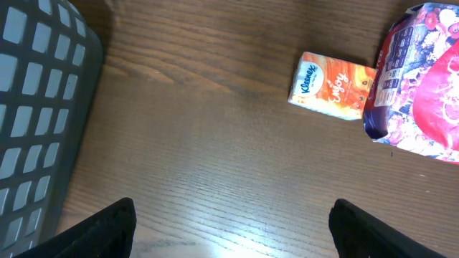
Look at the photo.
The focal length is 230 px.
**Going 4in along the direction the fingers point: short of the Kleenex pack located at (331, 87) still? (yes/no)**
Yes.

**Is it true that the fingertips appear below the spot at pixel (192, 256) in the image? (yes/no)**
No.

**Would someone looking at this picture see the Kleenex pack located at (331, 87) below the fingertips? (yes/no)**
No.

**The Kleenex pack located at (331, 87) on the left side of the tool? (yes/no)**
No.

